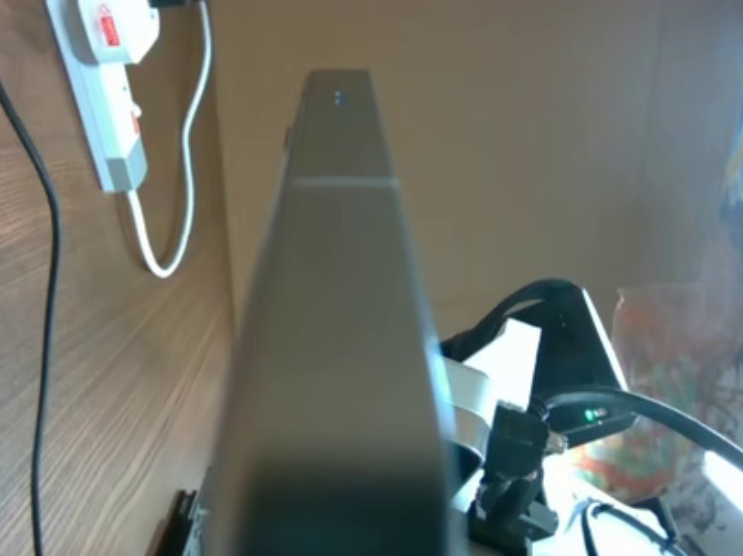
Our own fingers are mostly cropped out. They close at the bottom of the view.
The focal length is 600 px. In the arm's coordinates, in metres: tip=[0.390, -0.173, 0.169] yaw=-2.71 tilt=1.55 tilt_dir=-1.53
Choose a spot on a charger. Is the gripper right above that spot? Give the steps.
Charger: at (48, 330)
Spot straight below the gripper: left of the picture
Gap right in the picture ≈ 0.174 m
Gap up in the picture ≈ 0.205 m
Picture right, in the arm's axes = (cos(yaw), sin(yaw)) = (cos(-2.71), sin(-2.71)) = (-0.908, -0.418)
Picture up, in the arm's axes = (-sin(yaw), cos(yaw)) = (0.418, -0.908)
Move = gap right · picture right + gap up · picture up = 0.174 · (-0.908, -0.418) + 0.205 · (0.418, -0.908) = (-0.072, -0.259) m
Goal = tip + move = (0.390, -0.173) + (-0.072, -0.259) = (0.318, -0.432) m
Distance to move = √((-0.072)² + (-0.259)²) = 0.269 m
Lined up (within 0.02 m)? 0.269 ≥ 0.02, so no
